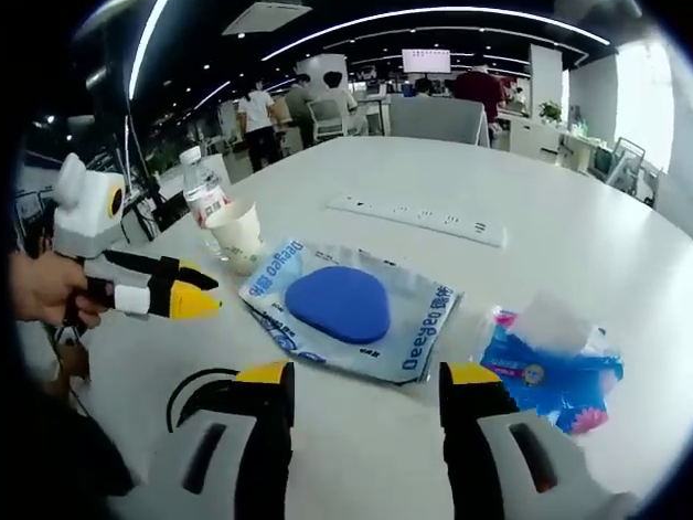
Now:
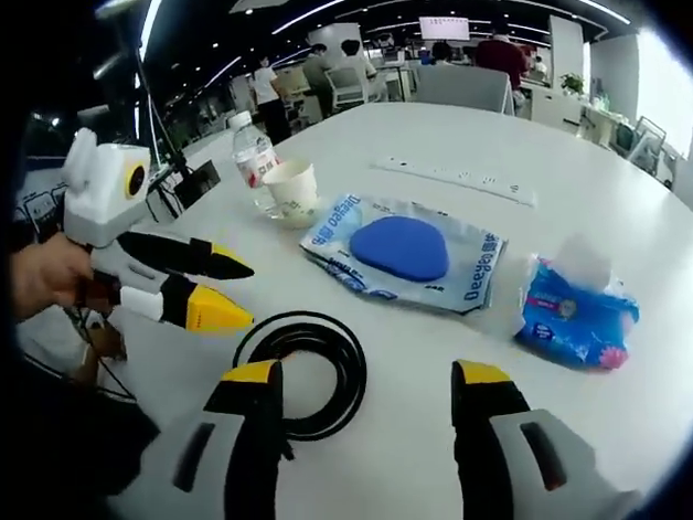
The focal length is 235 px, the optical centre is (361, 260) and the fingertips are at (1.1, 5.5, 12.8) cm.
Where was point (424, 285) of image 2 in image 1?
[359, 348]
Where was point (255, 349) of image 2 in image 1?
[185, 404]
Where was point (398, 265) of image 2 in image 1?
[332, 324]
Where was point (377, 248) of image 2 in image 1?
[312, 303]
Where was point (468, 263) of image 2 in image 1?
[412, 322]
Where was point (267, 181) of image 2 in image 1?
[209, 224]
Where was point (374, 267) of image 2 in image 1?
[308, 324]
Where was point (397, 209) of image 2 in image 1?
[341, 257]
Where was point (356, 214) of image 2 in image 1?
[297, 263]
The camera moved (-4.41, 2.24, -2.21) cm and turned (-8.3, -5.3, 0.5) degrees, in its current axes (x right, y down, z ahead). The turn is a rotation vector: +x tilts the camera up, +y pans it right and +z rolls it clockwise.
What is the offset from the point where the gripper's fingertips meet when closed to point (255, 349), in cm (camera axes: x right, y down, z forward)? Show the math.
Same point in image 1: (185, 404)
Lens distortion: too large to triangulate
Depth by eye ~ 19.7 cm
Right of the camera ~ -10.1 cm
Down from the camera ~ 8.5 cm
Offset = (right, down, depth) - fingertips = (-10.1, 8.5, 19.7) - (1.1, 5.5, 12.8) = (-11.2, 3.0, 6.9) cm
Is that point where the fingertips would close? no
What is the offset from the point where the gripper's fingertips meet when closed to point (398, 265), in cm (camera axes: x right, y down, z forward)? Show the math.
Same point in image 1: (332, 324)
Lens distortion: small
With the camera's turn undone = (332, 324) rotated by (8.3, 5.3, -0.5) degrees = (355, 288)
Disparity in x = 355 - 398 = -43 px
Pixels from centre = 355 - 361 = -6 px
Depth = (focal length * move right - pixels from centre * move ahead) / disparity = (235 * (-4.41) - (-6) * (-2.21)) / (-43) = (-1036.35 - 13.26) / (-43) = -1049.61 / (-43) = 24.4 cm
Right of the camera ~ 4.0 cm
Down from the camera ~ 0.5 cm
Offset = (right, down, depth) - fingertips = (4.0, 0.5, 24.4) - (1.1, 5.5, 12.8) = (2.9, -5.0, 11.6) cm
Is that point where the fingertips would close? no
